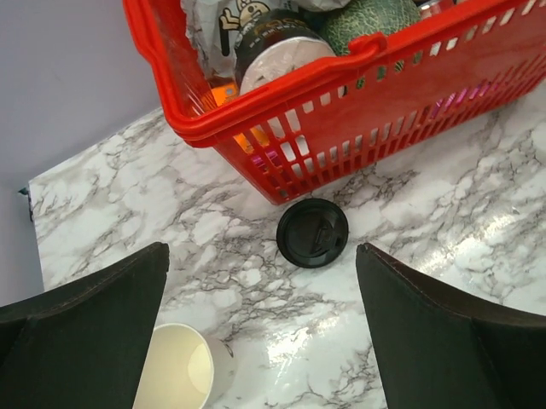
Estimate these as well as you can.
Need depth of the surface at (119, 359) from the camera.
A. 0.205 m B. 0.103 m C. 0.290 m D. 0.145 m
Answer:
B.
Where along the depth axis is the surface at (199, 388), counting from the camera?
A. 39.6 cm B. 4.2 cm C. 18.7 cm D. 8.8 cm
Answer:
A.
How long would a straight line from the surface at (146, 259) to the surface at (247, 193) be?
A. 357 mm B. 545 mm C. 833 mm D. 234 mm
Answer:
A.
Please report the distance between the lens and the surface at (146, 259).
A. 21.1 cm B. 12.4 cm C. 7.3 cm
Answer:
B.
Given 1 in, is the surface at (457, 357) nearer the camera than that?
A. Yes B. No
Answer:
B.
